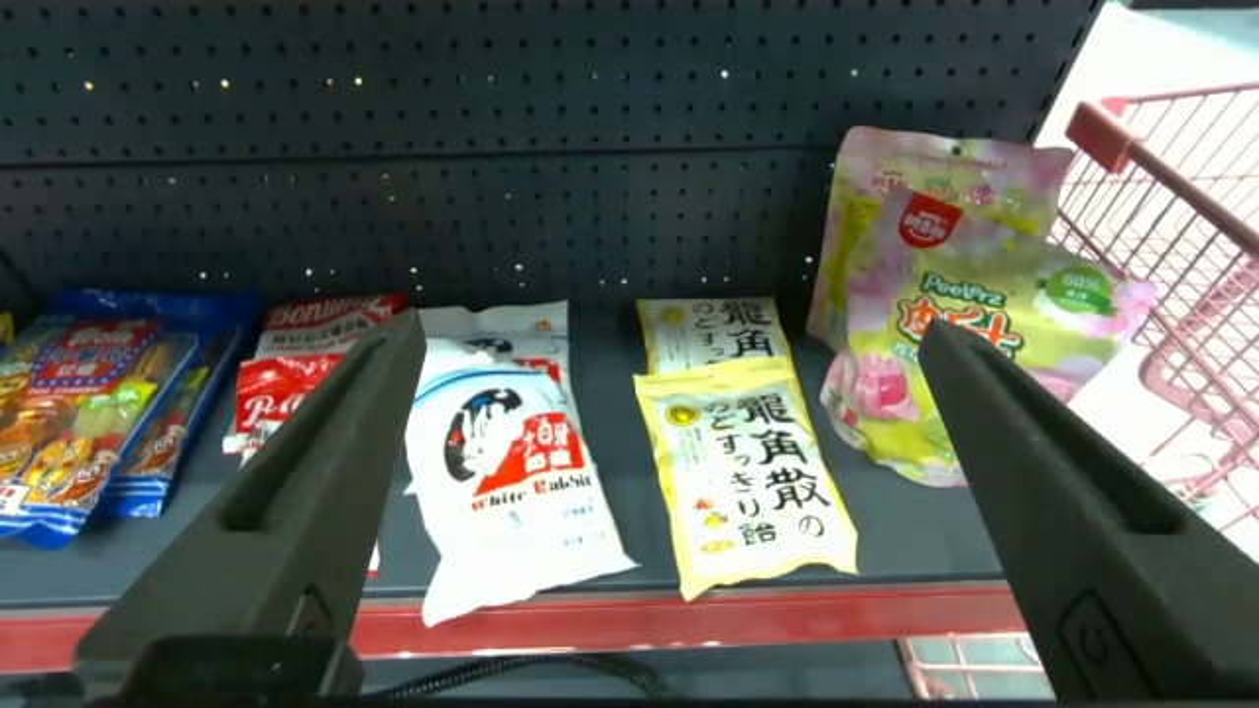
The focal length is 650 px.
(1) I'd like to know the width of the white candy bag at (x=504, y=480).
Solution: 12.4 centimetres
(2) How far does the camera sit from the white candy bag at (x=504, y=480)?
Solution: 43.4 centimetres
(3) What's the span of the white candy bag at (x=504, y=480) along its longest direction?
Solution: 18.0 centimetres
